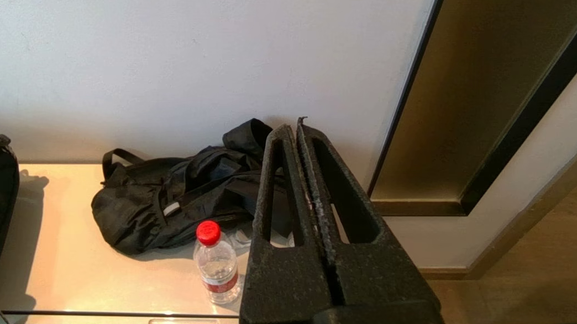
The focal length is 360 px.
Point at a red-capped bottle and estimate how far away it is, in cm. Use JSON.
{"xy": [214, 254], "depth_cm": 48.5}
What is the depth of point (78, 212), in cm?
74.1
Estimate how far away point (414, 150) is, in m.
0.788
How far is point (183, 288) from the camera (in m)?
0.631
